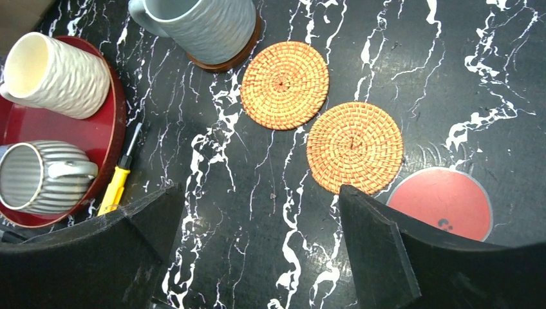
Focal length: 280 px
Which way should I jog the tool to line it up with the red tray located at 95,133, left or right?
Left

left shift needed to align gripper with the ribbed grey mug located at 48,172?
Yes

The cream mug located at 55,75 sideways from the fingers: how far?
Left 27.2 cm

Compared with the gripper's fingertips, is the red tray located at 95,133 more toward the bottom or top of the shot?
Top

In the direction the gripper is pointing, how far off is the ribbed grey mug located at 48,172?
Approximately 12.4 cm

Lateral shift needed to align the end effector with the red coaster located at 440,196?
Right 16.5 cm

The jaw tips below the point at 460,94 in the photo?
Yes

